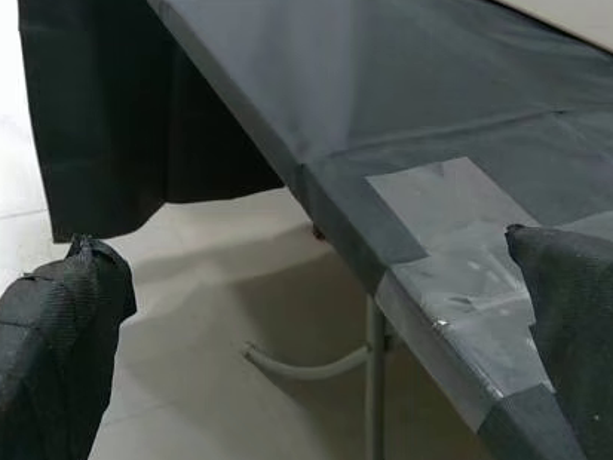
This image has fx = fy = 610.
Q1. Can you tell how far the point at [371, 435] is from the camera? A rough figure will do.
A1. 71 centimetres

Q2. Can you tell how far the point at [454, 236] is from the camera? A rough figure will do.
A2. 24 centimetres

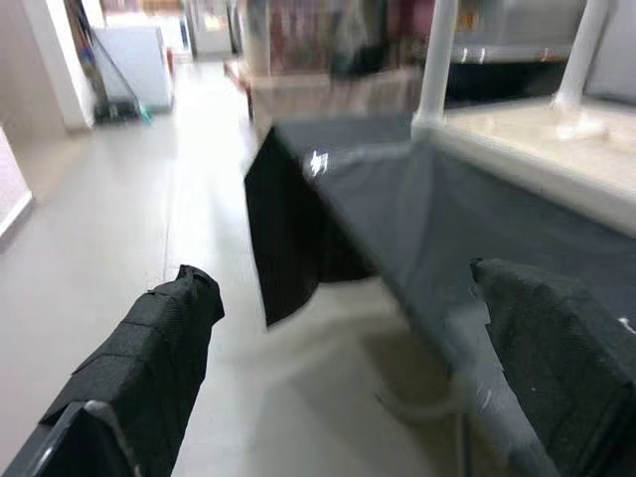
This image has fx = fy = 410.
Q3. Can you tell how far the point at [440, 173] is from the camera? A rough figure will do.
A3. 55 centimetres

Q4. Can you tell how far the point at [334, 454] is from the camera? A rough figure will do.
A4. 91 centimetres

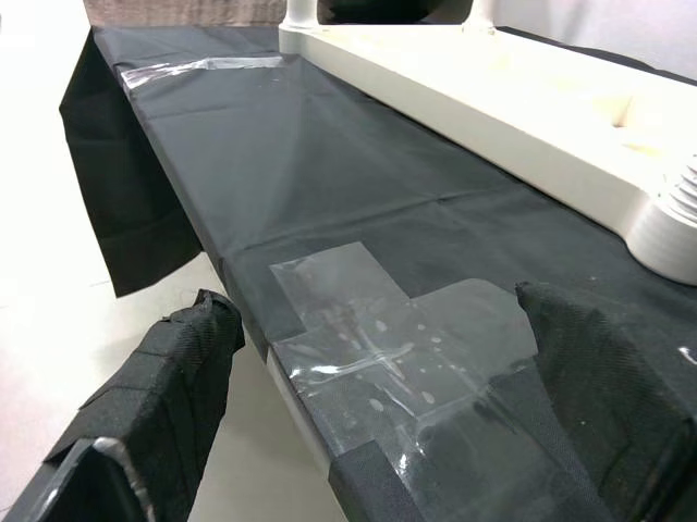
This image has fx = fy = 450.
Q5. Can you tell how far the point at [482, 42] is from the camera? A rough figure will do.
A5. 68 centimetres

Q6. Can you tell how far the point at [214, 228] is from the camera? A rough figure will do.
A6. 26 centimetres

